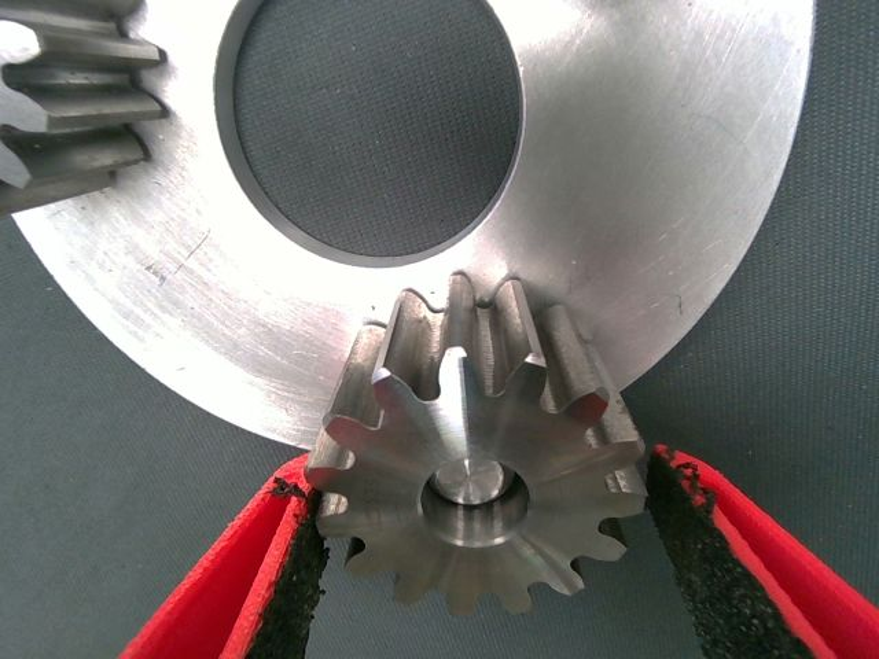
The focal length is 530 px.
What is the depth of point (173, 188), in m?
0.093
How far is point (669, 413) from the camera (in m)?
0.116
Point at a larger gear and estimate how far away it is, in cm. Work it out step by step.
Position in the image: (481, 446)
Edges: (337, 395), (641, 509)
Span in the image = √((641 − 337)² + (509 − 395)²) = 325 px
Physical span ≈ 4.8 cm
Depth = focal length × physical span ÷ span in the image = 530 × 4.8 ÷ 325 = 7.8 cm
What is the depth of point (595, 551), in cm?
8.2
